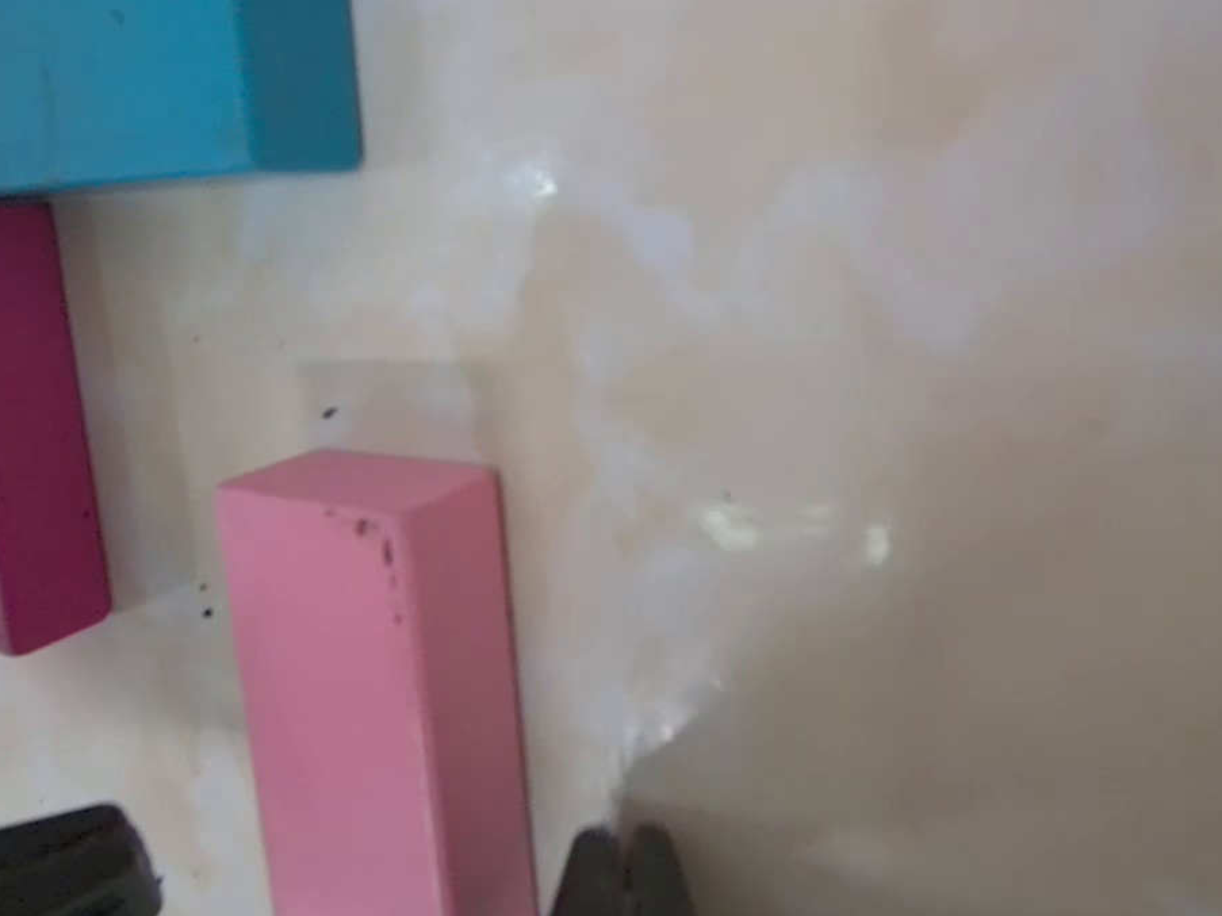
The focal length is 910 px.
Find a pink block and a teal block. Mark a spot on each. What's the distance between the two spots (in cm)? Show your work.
Pink block: at (363, 541), depth ≈ 8.6 cm
Teal block: at (111, 34), depth ≈ 9.3 cm
Difference in the image plane ≈ 5.5 cm
Depth difference = 9.3 − 8.6 = 0.7 cm
Distance = √(difference in the image plane² + depth difference²) = √(5.5² + 0.7²) = 5.5 cm
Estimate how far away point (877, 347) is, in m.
0.075
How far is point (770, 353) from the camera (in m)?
0.080
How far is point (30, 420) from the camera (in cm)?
12.7
